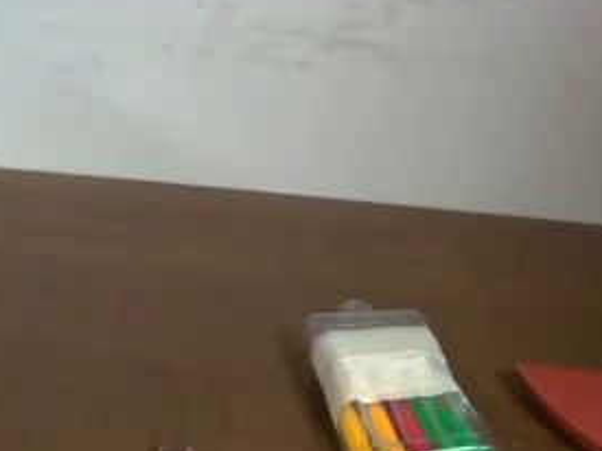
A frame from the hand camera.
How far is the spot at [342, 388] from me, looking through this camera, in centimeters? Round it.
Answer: 36
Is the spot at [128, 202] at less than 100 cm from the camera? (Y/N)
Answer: Y
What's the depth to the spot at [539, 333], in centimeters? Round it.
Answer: 50
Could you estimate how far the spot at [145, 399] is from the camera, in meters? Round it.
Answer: 0.36
